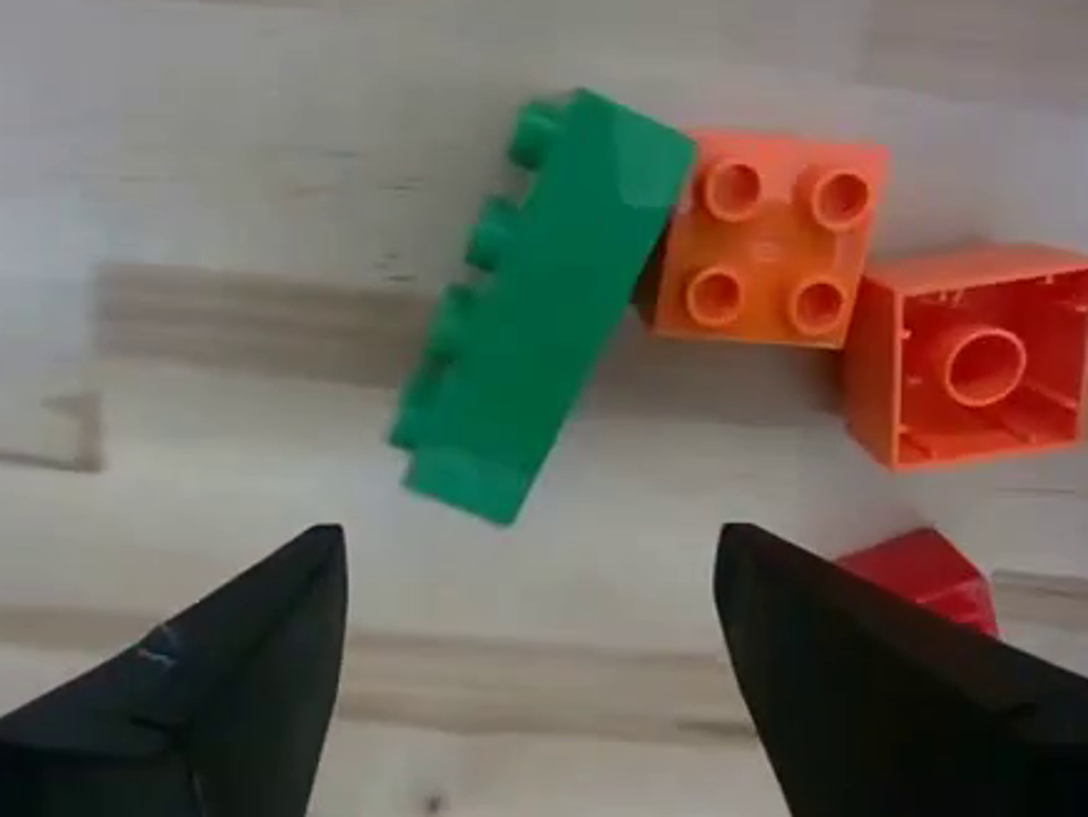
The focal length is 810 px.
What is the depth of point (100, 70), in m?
0.138
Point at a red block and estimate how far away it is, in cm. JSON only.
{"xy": [912, 566], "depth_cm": 15.7}
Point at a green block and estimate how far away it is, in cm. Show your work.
Pixel: (558, 247)
Edge pixels: (451, 505), (620, 109)
Apparent span = sqrt((620 - 451)^2 + (505 - 109)^2) = 431 px
Physical span: about 6.3 cm
Distance from the camera = focal length * physical span / apparent span = 810 * 6.3 / 431 = 11.8 cm
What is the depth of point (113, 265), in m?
0.150
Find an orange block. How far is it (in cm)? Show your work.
Pixel: (753, 275)
Edge pixels: (751, 340), (773, 134)
Apparent span = sqrt((773 - 751)^2 + (340 - 134)^2) = 207 px
Physical span: about 3.1 cm
Distance from the camera = focal length * physical span / apparent span = 810 * 3.1 / 207 = 12.1 cm
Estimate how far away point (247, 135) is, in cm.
14.1
